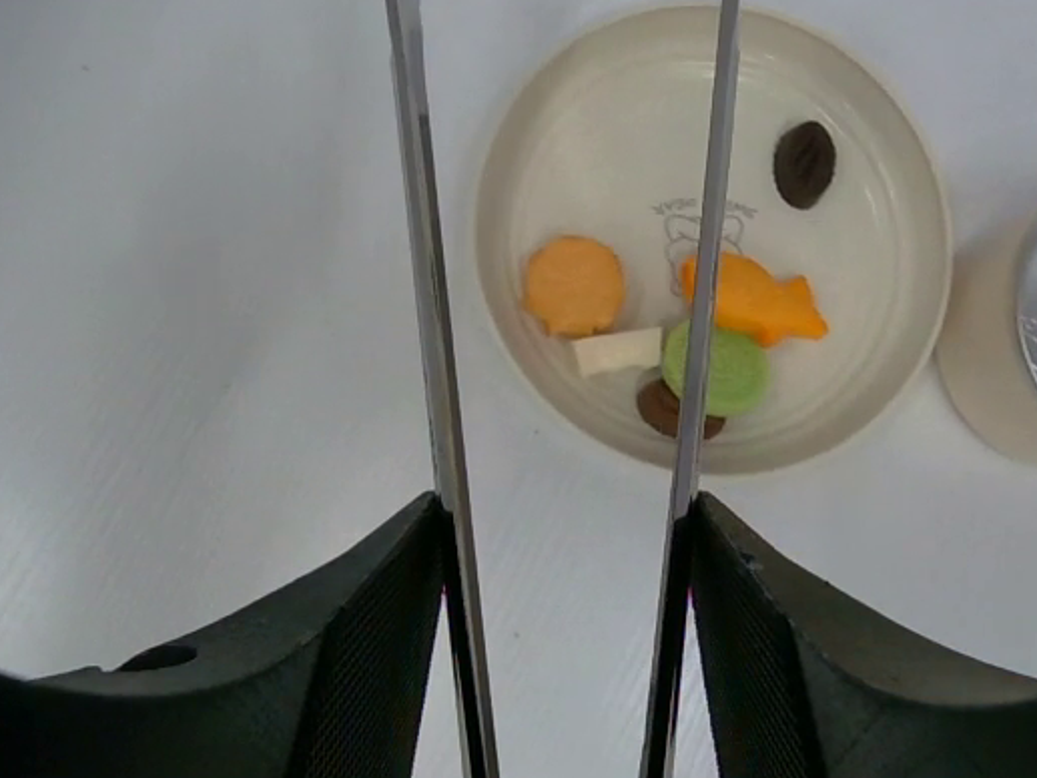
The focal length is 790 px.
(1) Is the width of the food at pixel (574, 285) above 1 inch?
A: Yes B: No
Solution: A
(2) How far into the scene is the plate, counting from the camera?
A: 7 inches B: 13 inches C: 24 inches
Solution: B
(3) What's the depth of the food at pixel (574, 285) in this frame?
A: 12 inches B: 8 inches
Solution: A
